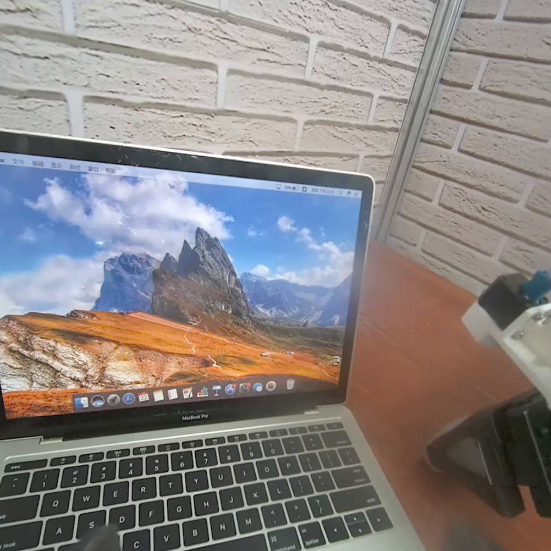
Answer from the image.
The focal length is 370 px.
Check whether the laptop sits less than 20 cm away from the jaw tips. True or false? false
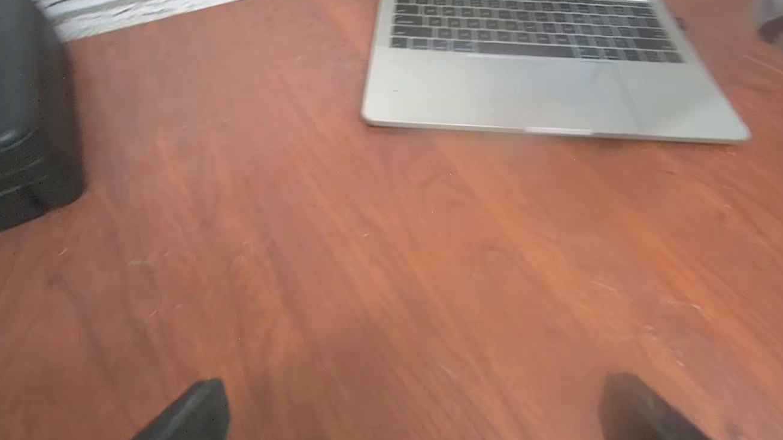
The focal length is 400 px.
Check whether the laptop sits less than 16 cm away from the jaw tips. True or false? false
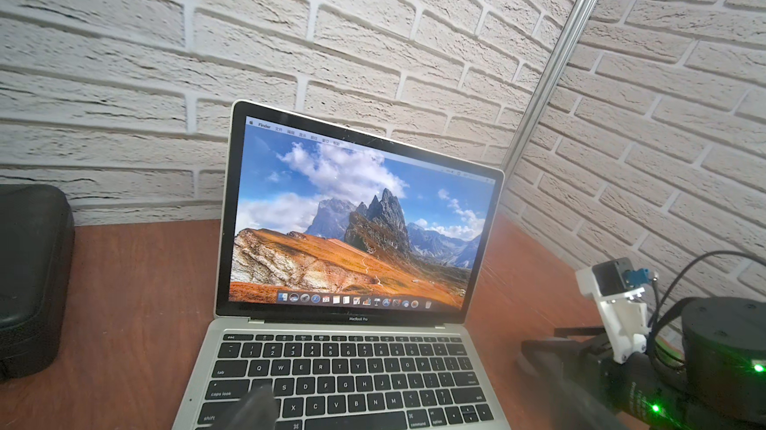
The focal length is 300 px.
Check whether the laptop sits less than 50 cm away from the jaw tips. True or false? true
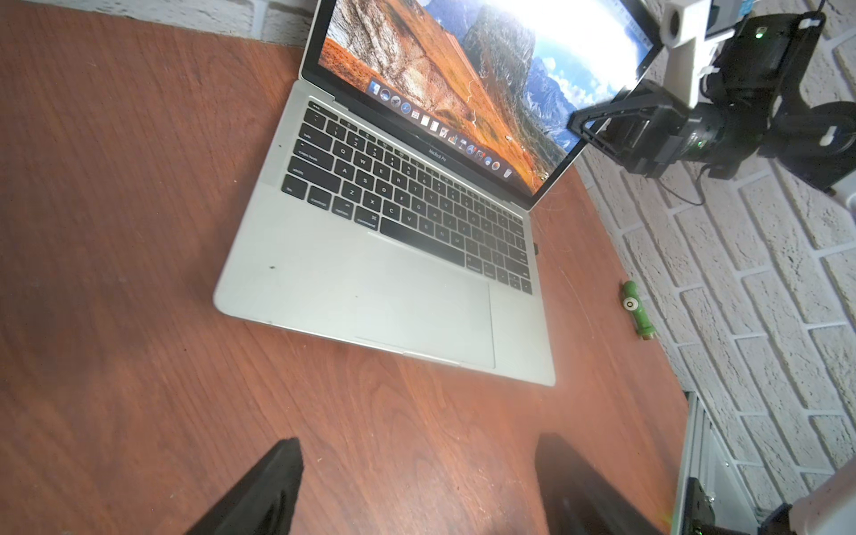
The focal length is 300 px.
Check whether the laptop sits less than 10 cm away from the jaw tips. True or false? false
